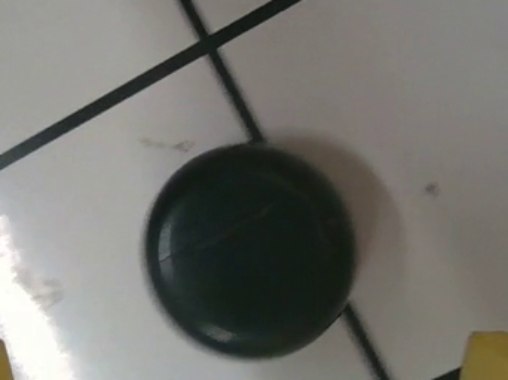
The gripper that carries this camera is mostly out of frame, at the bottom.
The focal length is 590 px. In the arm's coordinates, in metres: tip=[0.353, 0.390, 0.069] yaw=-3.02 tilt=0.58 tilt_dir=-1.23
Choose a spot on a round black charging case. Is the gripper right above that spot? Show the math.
Round black charging case: at (250, 250)
Going straight down, the gripper lands at: (256, 326)
Error right in the image ~ -0.001 m
Error up in the image ~ 0.016 m
Image right, in the arm's axes = (cos(yaw), sin(yaw)) = (cos(-3.02), sin(-3.02)) = (-0.993, -0.121)
Image up, in the arm's axes = (-sin(yaw), cos(yaw)) = (0.121, -0.993)
Move = error right * image right + error up * image up = -0.001 * (-0.993, -0.121) + 0.016 * (0.121, -0.993) = (0.003, -0.016) m
Goal = tip + move = (0.353, 0.390) + (0.003, -0.016) = (0.356, 0.374) m
Distance to move = sqrt(0.003**2 + (-0.016)**2) = 0.016 m
Lined up (within 0.02 m)? 0.016 < 0.02, so yes
